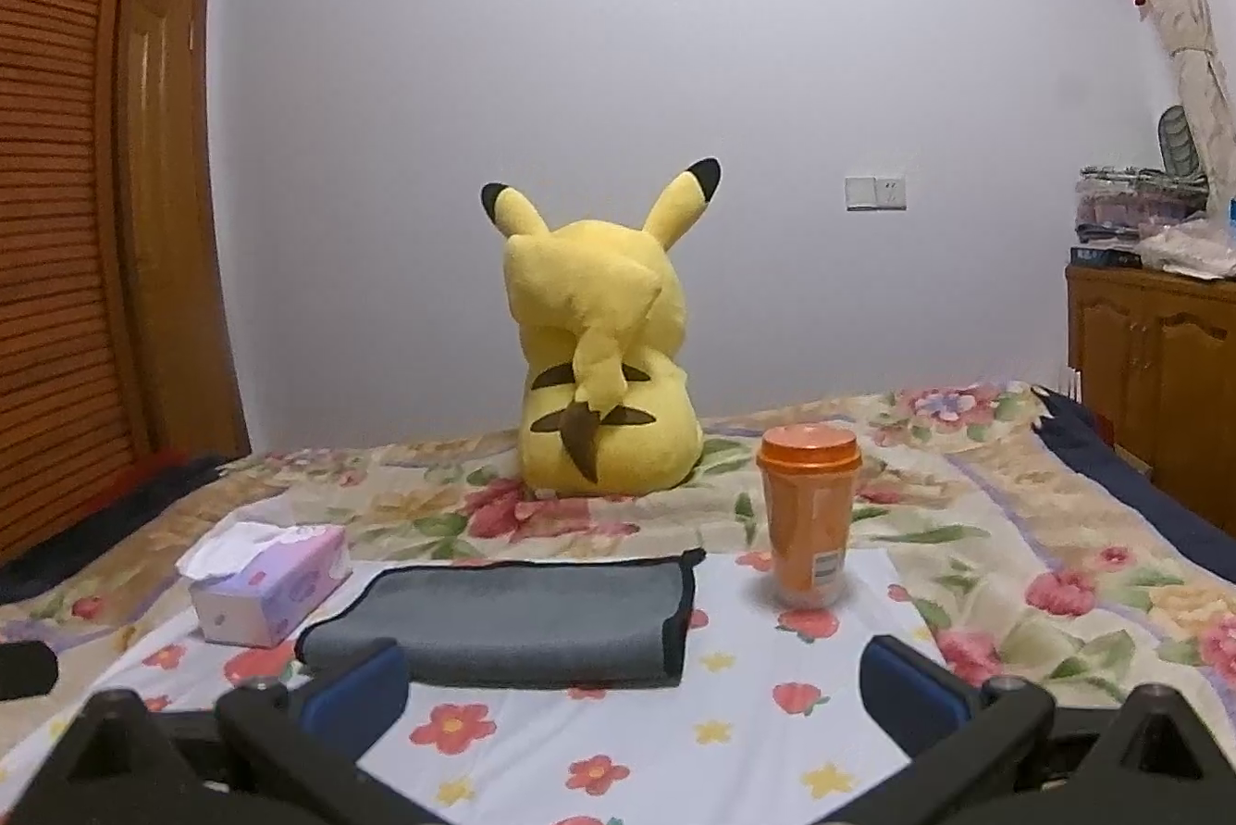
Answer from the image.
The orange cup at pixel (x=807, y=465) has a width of 6.5cm.
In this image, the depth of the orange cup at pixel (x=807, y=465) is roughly 49.4cm.
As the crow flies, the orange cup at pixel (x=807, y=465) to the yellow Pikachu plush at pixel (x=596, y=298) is 40.2cm.
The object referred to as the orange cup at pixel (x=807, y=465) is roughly 14.6cm long.
